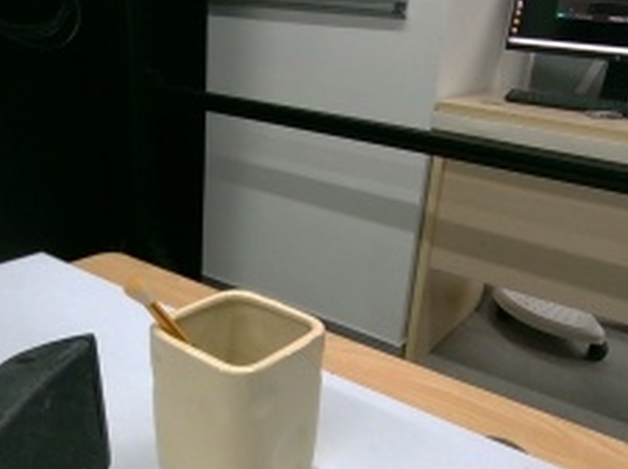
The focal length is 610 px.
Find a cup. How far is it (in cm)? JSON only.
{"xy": [237, 398], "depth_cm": 30.7}
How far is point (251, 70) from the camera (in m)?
1.64
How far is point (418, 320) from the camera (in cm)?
167.8
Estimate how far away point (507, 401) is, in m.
0.54
